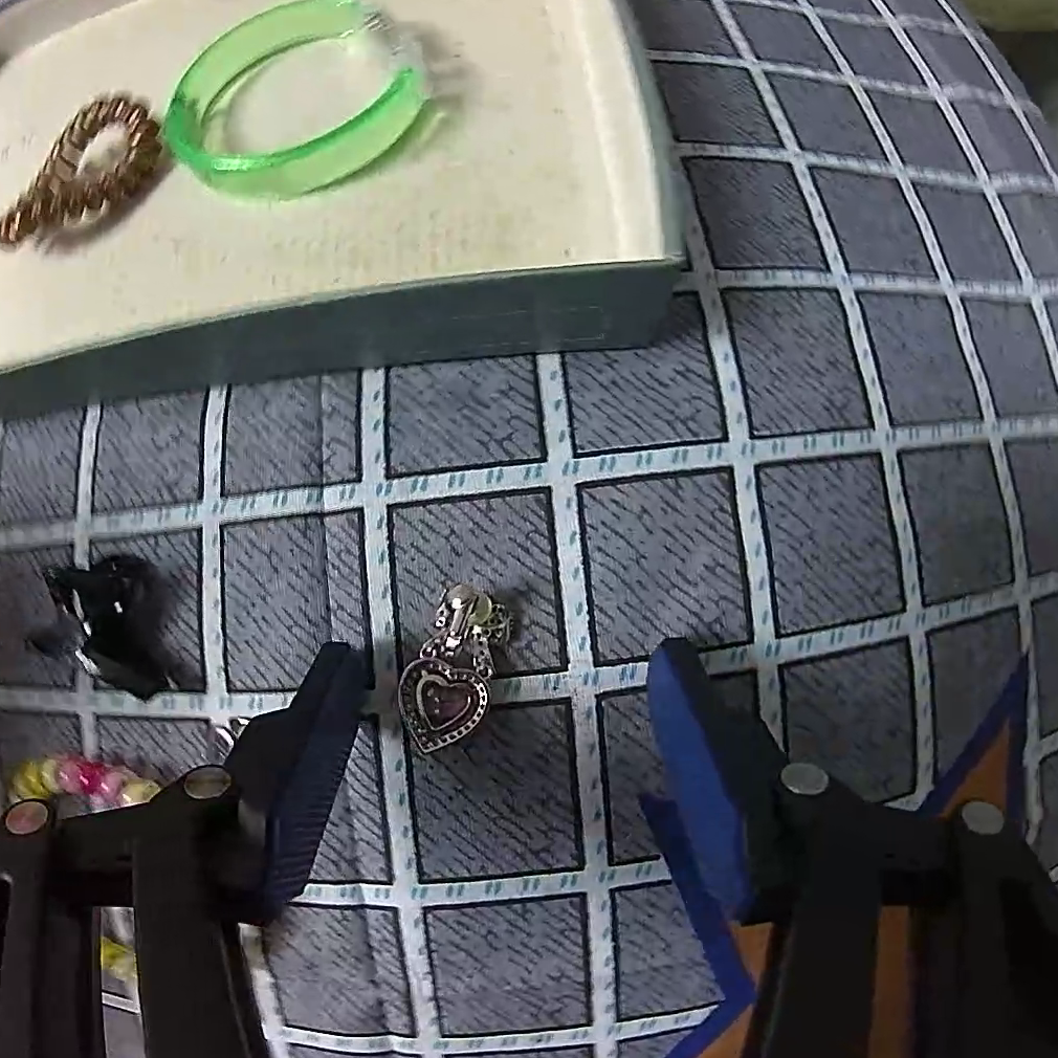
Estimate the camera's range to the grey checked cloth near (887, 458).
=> It's about 12.6 cm away.
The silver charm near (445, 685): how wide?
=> It's about 1.5 cm across.
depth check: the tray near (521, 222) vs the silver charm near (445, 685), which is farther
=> The tray is the farther one.
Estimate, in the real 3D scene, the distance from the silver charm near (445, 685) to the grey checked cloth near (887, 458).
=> 10.7 cm
